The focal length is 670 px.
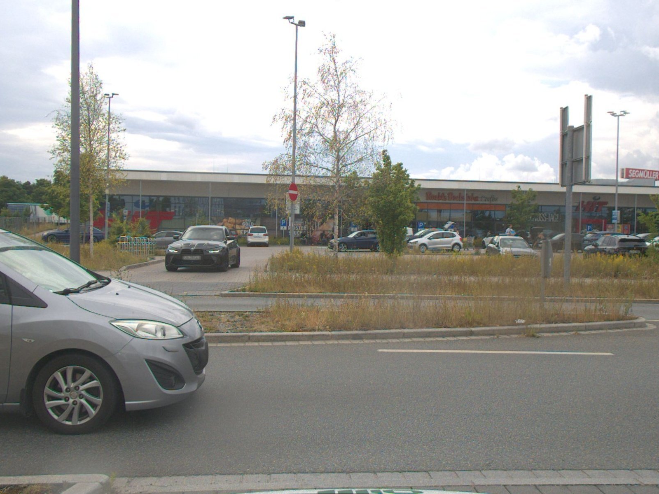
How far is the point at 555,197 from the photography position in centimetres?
7386

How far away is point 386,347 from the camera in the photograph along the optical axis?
28.3 ft

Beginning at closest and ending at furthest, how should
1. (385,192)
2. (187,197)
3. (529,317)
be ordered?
(529,317)
(385,192)
(187,197)

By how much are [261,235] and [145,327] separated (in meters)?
51.6

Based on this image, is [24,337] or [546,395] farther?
[546,395]

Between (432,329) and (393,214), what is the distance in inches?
792

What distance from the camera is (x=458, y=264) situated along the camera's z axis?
72.2 feet

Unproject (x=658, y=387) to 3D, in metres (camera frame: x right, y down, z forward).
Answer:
(3.38, 1.38, 6.81)

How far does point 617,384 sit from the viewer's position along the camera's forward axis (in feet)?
22.4

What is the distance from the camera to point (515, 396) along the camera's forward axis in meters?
6.38

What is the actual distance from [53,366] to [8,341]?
1.22 feet

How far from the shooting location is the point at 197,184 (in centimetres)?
6730

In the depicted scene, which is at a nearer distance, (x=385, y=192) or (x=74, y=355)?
(x=74, y=355)

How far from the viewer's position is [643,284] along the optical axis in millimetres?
17559

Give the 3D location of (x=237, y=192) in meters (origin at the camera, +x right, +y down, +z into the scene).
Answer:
(-9.48, -5.37, 68.17)

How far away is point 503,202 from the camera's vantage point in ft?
239

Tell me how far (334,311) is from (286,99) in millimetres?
16192

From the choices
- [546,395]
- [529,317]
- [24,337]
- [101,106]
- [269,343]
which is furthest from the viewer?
[101,106]

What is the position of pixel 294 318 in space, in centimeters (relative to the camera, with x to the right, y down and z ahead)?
(-53, 103, 1002)

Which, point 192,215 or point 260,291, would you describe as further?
point 192,215

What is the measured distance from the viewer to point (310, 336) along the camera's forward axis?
8921mm

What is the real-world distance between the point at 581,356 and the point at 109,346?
572 cm

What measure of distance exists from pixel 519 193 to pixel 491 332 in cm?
5984
